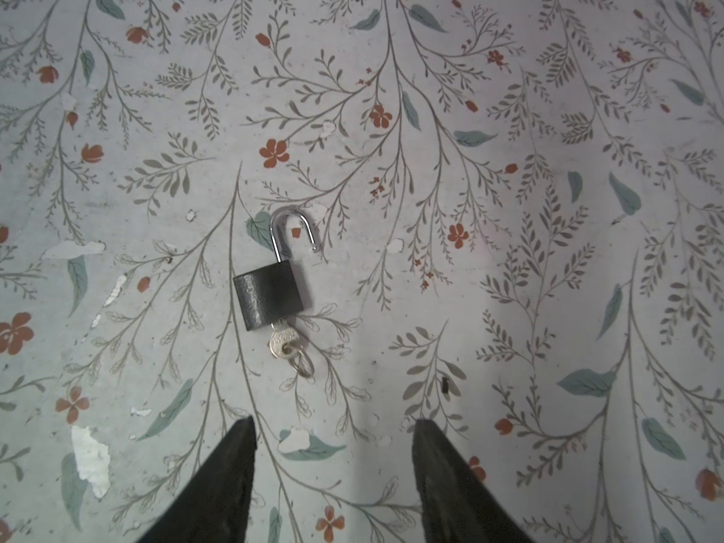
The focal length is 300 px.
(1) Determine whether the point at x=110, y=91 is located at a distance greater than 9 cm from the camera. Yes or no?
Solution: yes
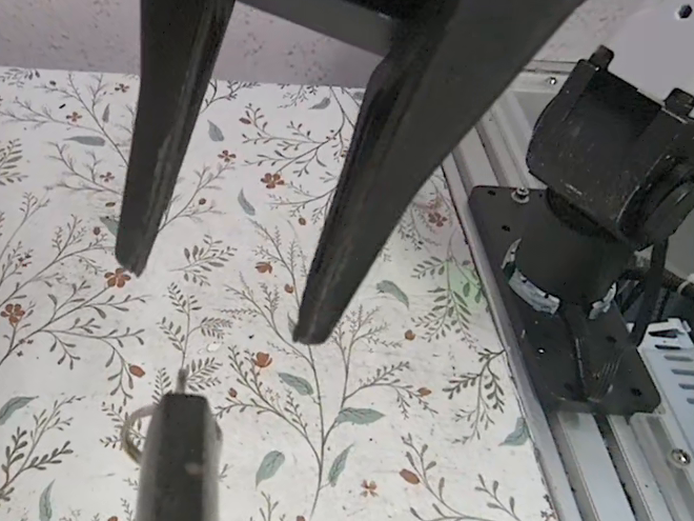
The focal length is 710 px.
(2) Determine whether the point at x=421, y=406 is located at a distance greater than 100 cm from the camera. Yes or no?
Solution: no
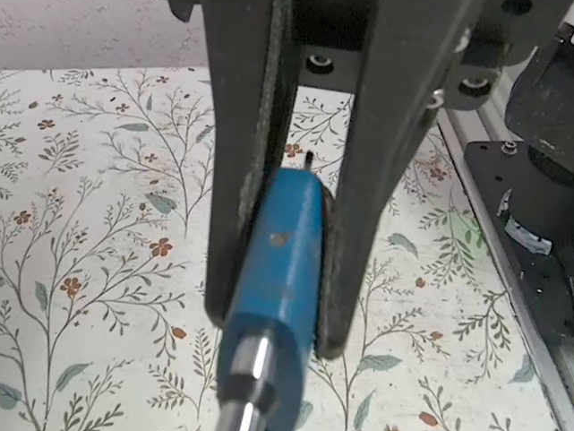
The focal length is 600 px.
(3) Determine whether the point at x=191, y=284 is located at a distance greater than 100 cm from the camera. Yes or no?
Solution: no
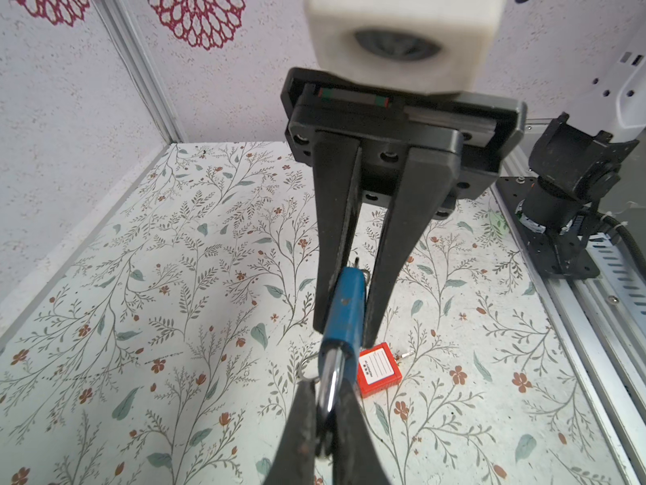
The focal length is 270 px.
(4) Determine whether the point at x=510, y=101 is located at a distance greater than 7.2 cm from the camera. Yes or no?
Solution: yes
